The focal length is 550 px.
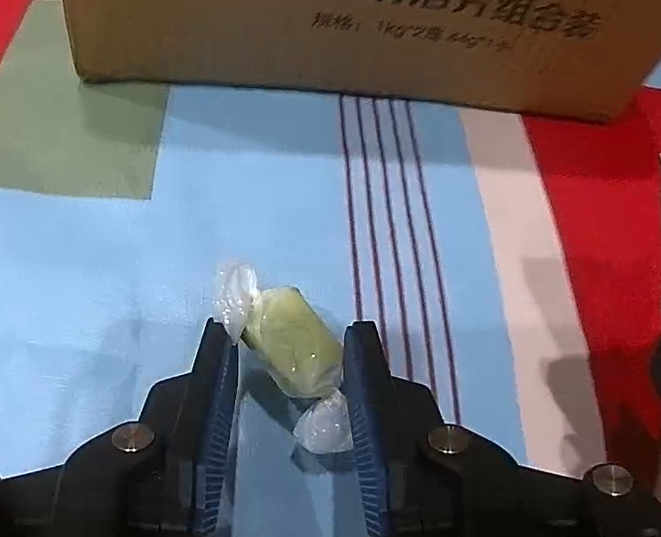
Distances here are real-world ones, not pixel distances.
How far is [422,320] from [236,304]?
6.2 cm

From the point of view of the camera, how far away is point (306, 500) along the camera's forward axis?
0.133m

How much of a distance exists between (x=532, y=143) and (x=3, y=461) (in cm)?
21.7

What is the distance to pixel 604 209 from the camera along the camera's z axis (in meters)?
0.203

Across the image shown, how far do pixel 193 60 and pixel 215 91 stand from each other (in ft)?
0.055

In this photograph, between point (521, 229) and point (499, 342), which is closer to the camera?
point (499, 342)

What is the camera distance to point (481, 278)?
0.575 feet

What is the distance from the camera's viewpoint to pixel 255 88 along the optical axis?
0.193 metres

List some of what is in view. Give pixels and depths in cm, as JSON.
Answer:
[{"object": "green wrapped candy", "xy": [292, 349], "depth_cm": 12.5}]

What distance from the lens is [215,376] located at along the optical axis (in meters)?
0.100

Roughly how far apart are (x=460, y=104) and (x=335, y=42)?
0.207ft

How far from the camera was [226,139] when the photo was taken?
0.590 feet

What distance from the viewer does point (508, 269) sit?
17.9cm

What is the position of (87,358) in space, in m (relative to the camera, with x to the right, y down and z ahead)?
(-0.065, 0.026, 0.137)

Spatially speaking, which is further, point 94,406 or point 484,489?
point 94,406

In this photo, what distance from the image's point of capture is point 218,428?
9.5 centimetres

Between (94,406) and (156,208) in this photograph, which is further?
(156,208)

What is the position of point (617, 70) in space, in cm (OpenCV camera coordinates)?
(12.0, -7.7, 19.2)
